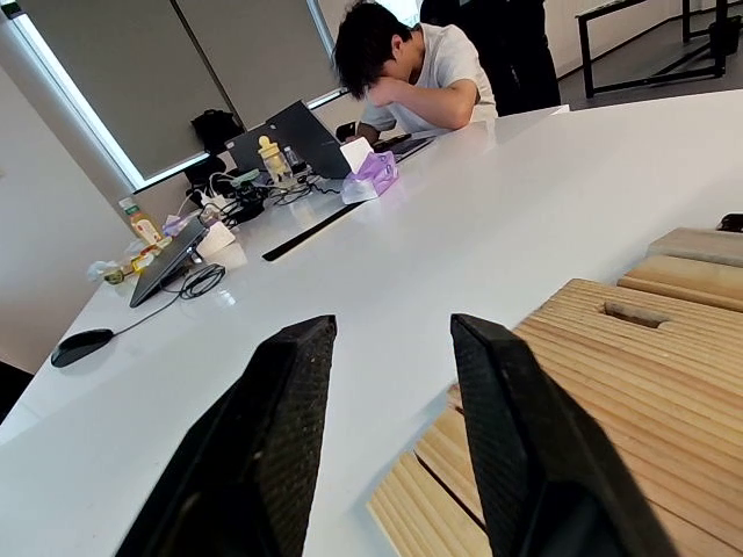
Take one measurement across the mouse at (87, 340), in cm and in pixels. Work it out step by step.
Physical size ≈ 11.3 cm
Endpoints: (51, 360), (109, 329)
Size in pixels = √((109 − 51)² + (360 − 329)²) = 66 px
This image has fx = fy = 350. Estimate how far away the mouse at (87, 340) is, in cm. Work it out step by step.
Depth = focal length × physical size / size in pixels = 350 × 11.3 / 66 = 59.9 cm
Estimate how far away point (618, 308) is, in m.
0.224
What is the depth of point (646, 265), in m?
0.245
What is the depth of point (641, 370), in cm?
18.1
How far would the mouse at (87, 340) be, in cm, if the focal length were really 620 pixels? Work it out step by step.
Depth = focal length × physical size / size in pixels = 620 × 11.3 / 66 = 106.2 cm
